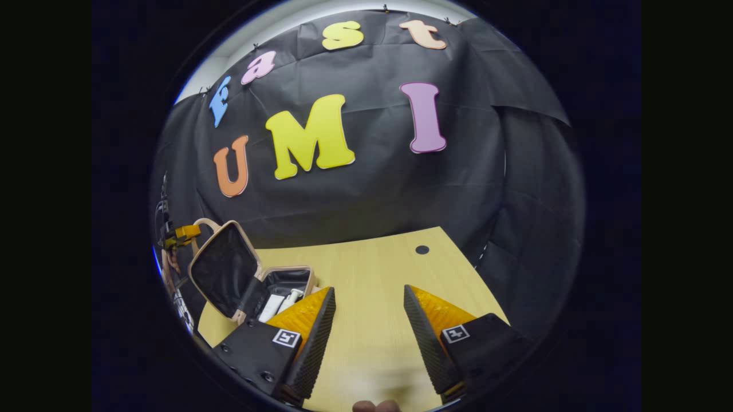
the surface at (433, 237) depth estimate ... 0.805 m
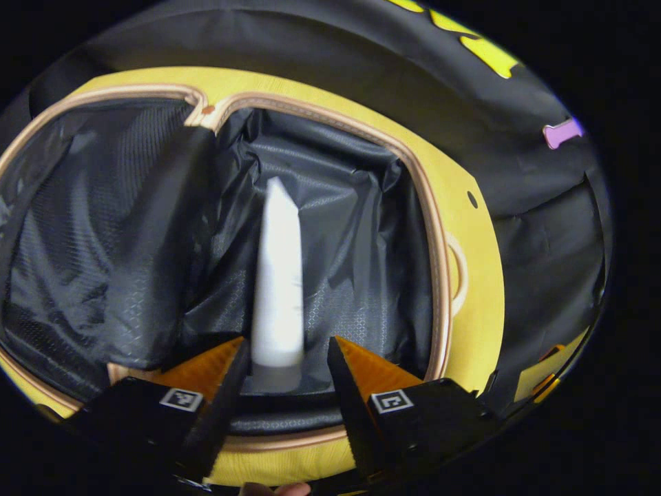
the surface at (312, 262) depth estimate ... 0.189 m
